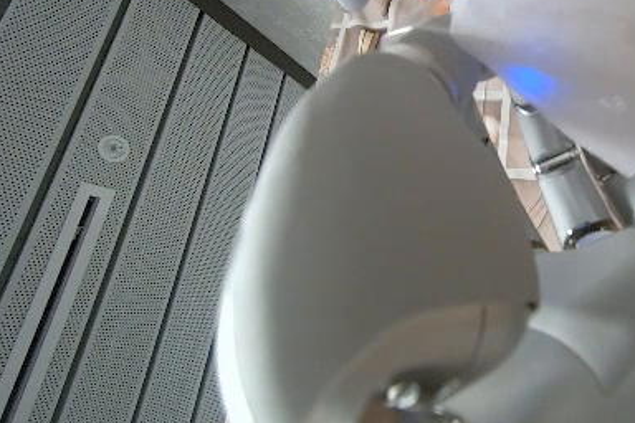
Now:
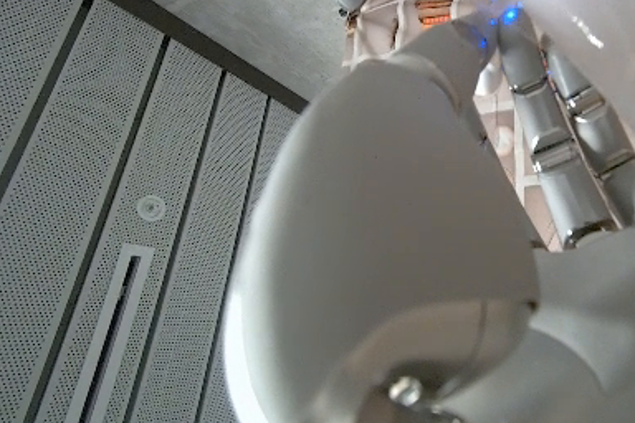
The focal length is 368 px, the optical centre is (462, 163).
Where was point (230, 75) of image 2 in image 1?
[208, 17]
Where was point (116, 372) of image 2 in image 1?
[67, 313]
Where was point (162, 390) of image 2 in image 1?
[116, 335]
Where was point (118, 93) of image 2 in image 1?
[82, 21]
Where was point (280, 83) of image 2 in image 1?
[260, 33]
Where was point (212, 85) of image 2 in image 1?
[187, 26]
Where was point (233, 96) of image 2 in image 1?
[210, 41]
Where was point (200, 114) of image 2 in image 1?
[173, 56]
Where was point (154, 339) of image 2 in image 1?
[110, 283]
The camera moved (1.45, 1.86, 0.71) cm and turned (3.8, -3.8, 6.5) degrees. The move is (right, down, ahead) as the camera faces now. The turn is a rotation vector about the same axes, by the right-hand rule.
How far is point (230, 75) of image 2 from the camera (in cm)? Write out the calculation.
In image 1: (208, 17)
Lens distortion: small, but non-square pixels can throw off triangulation
Estimated depth ≈ 140.5 cm
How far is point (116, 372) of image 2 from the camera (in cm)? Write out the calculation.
In image 1: (67, 313)
Lens distortion: small, but non-square pixels can throw off triangulation
Estimated depth ≈ 98.5 cm
